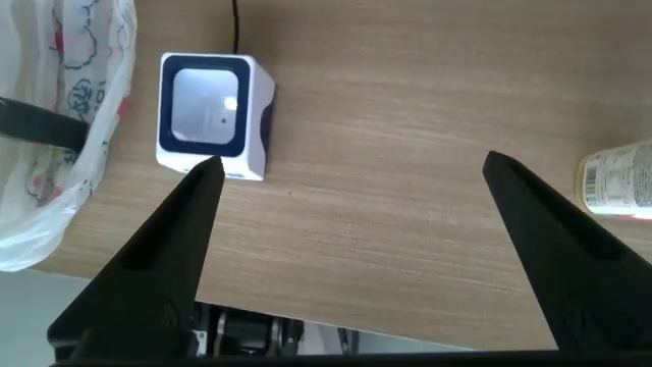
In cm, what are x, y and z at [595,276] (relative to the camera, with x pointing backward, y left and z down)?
(-7.0, -5.8, 2.1)

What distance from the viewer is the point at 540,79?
33.9 centimetres

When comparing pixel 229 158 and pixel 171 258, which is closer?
pixel 171 258

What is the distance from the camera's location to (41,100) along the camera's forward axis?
0.395 metres

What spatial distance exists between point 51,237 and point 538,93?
0.536 metres

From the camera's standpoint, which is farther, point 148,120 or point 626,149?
point 148,120

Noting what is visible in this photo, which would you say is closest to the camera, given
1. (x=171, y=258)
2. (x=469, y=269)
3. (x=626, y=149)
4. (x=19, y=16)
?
(x=171, y=258)

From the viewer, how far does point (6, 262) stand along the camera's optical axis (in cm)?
33.2

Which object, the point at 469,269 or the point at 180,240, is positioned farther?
the point at 469,269

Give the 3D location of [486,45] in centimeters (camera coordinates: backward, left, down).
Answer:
(-35.0, -17.1, -14.2)

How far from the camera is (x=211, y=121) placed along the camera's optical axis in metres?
0.310

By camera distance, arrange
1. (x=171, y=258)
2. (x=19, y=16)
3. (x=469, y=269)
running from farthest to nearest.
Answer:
(x=19, y=16) → (x=469, y=269) → (x=171, y=258)

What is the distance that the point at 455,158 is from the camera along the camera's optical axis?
34.0cm

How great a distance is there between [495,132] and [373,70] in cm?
14.3

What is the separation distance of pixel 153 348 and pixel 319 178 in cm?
29.6

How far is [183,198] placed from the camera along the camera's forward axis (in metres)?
0.096

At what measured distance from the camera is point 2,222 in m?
0.364

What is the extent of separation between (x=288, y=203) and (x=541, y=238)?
0.932ft

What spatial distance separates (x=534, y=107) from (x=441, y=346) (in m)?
0.260

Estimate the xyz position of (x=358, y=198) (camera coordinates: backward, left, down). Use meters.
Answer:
(-0.347, -0.034, 0.019)

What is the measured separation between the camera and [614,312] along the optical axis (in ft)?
0.210

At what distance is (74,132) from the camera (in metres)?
0.371

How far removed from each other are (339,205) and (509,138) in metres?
0.187
